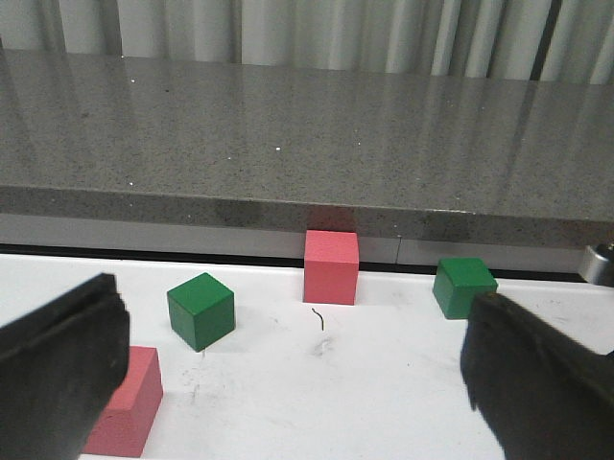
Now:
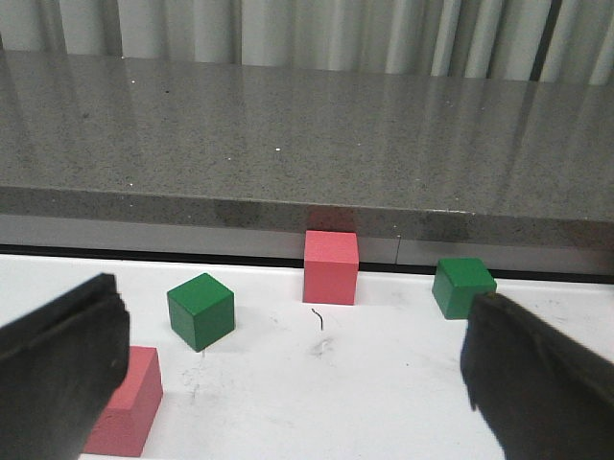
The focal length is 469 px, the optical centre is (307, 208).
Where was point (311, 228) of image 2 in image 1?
[311, 228]
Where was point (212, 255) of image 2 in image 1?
[212, 255]
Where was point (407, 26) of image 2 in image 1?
[407, 25]
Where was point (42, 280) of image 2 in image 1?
[42, 280]
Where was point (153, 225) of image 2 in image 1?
[152, 225]
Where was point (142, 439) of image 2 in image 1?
[142, 439]
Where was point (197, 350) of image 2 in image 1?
[197, 350]
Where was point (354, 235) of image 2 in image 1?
[354, 234]
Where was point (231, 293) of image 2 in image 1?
[231, 293]
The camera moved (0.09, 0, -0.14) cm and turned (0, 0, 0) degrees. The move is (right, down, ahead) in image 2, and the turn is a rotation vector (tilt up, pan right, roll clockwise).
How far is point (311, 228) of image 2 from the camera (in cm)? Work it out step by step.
In image 1: (311, 228)
Lens distortion: small
Corrected for the turn = (311, 228) rotated by (0, 0, 0) degrees = (311, 228)
Shift in x = 311 − 311 = 0 px, too small to triangulate
Depth by eye ≈ 56.3 cm
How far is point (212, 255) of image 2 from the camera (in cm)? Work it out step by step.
In image 1: (212, 255)
Lens distortion: small
Corrected for the turn = (212, 255) rotated by (0, 0, 0) degrees = (212, 255)
Shift in x = 212 − 212 = 0 px, too small to triangulate
Depth by eye ≈ 60.0 cm
